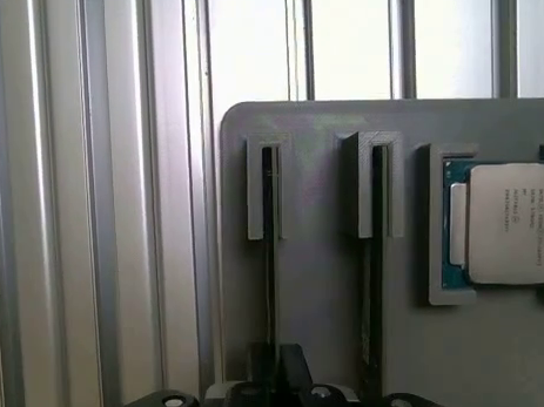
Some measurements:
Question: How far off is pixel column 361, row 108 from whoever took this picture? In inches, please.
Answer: Somewhere near 7.0in.

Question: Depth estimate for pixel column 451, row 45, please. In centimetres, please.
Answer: About 18.9cm.

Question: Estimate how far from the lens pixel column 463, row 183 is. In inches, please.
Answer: Its depth is about 6.6in.

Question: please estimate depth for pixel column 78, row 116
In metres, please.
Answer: Roughly 0.179m from the viewpoint.

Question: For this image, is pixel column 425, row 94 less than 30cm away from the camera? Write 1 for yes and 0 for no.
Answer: 1

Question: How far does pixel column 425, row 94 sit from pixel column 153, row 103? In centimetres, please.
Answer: About 10.7cm, straight-line.

